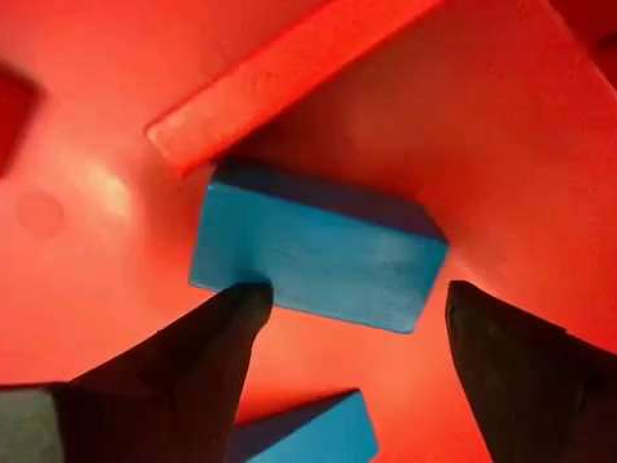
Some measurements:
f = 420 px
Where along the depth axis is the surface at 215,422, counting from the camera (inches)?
3 in

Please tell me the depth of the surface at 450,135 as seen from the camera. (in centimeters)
13 cm

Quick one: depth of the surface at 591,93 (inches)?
5 in

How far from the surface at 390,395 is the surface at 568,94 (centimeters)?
12 cm

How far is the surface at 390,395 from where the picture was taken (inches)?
6 in

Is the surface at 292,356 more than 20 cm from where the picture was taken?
Nope

